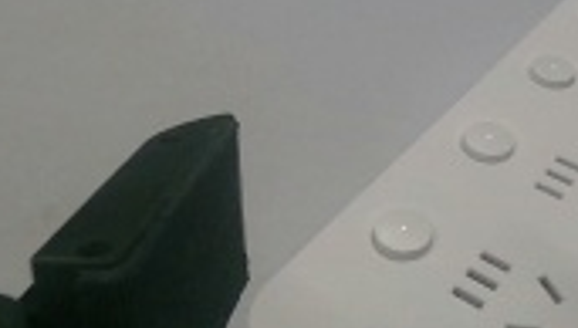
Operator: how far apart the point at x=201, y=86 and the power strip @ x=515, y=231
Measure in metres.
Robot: Going straight from the point at x=201, y=86 to the power strip @ x=515, y=231 covers 0.139 metres.
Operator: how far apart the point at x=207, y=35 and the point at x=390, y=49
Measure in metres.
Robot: Going straight from the point at x=207, y=35 to the point at x=390, y=49 covers 0.073 metres.
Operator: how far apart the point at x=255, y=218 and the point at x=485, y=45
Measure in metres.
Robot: Going straight from the point at x=255, y=218 to the point at x=485, y=45 covers 0.126 metres.
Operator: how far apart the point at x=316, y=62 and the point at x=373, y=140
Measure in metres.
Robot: Going straight from the point at x=316, y=62 to the point at x=373, y=140 covers 0.050 metres.
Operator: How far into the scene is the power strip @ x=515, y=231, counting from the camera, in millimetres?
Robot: From the lens, the power strip @ x=515, y=231 is about 175 millimetres away.
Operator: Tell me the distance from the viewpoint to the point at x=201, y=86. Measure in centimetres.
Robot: Measured from the camera, the point at x=201, y=86 is 27.4 centimetres away.
